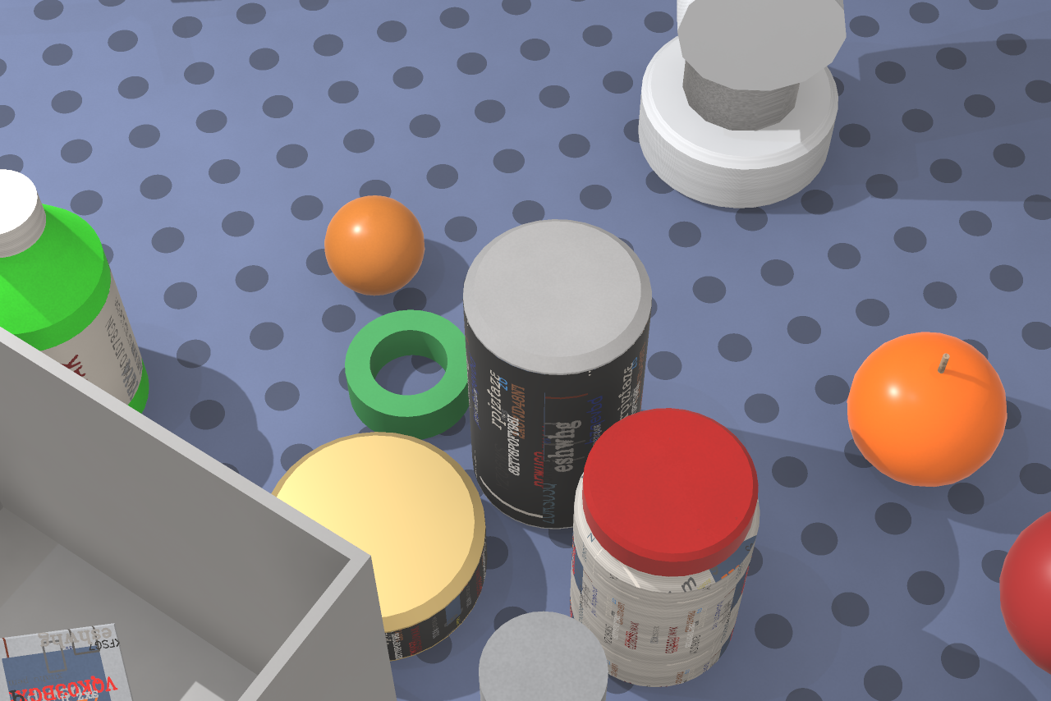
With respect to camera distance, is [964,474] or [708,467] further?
[964,474]

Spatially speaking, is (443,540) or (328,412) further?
(328,412)

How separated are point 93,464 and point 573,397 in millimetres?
163

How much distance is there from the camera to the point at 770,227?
2.456ft

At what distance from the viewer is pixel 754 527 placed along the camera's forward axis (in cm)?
56.7

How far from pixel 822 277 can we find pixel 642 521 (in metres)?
0.226

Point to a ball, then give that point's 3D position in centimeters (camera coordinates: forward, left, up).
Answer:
(374, 245), at (69.6, 6.3, 4.4)

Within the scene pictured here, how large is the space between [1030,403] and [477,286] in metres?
0.259

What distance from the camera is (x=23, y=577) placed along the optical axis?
65.2 centimetres

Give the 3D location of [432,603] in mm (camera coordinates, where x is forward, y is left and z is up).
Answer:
(611, 34, -93)

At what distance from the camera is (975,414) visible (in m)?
0.635

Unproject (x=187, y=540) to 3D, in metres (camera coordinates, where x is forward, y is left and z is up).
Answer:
(0.551, 0.111, -0.063)

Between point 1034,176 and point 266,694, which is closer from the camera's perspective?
point 266,694

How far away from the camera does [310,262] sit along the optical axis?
73.9 centimetres

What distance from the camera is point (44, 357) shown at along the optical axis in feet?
1.667

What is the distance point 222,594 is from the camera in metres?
0.575

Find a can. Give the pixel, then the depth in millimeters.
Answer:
(400, 528), 627 millimeters

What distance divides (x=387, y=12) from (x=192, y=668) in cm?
34.9

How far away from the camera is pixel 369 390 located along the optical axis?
0.679 meters
